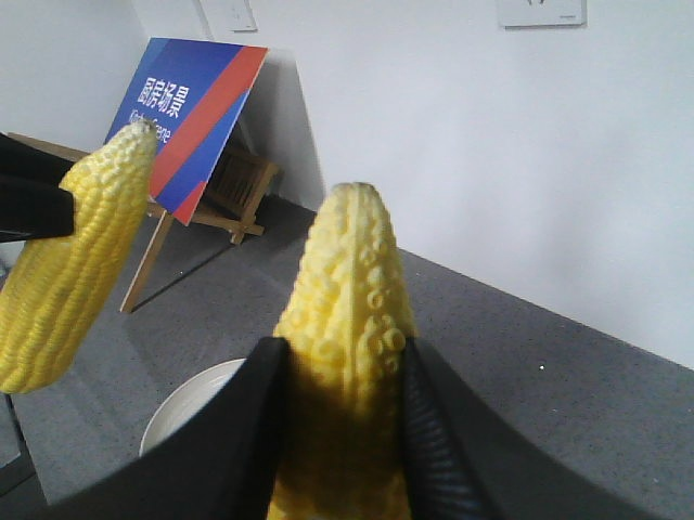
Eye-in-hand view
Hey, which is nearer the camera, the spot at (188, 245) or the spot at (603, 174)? spot at (603, 174)
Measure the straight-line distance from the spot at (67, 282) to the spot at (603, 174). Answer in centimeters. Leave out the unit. 49.3
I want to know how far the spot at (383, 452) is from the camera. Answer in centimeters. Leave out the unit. 10.5
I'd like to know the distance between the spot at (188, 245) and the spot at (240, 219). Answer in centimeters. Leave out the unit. 14.1
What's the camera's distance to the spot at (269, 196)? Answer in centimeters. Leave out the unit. 120.3
